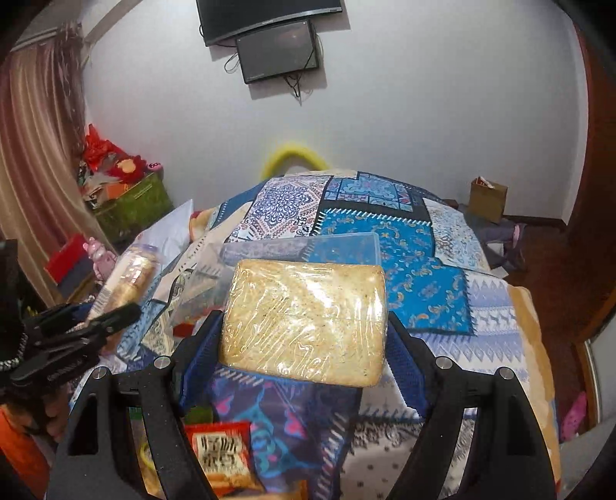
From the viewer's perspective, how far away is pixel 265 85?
3.351 ft

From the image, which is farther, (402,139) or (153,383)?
(402,139)

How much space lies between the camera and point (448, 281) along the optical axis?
0.975 ft

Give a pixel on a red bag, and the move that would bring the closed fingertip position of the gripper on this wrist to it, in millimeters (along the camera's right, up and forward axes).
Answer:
(220, 450), offset (-77, -146, 27)

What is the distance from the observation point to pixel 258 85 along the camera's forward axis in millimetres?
1025

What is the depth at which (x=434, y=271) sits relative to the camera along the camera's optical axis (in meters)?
0.312

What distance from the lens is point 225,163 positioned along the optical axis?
1371 mm

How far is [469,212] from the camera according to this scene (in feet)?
3.323

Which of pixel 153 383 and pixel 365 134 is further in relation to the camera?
pixel 365 134

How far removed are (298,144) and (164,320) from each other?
1.152 meters

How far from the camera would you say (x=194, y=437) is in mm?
161

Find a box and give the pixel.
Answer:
(308, 248)

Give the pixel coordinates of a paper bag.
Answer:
[487, 200]

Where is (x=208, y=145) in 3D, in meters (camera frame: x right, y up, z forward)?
(-0.581, 0.689, 1.300)

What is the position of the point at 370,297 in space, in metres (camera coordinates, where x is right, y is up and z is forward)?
(0.030, -0.018, 0.099)

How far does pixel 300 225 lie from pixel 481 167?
130.9 centimetres

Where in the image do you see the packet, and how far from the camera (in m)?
(127, 277), 0.173 m

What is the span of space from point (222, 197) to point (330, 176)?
115.0 centimetres

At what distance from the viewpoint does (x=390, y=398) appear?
0.204 meters

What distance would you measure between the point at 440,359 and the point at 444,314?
23.8 cm

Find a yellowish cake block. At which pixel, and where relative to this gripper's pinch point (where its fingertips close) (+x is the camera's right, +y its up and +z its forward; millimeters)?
(304, 308), offset (1, 14, -28)

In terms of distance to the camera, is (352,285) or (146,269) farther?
(146,269)
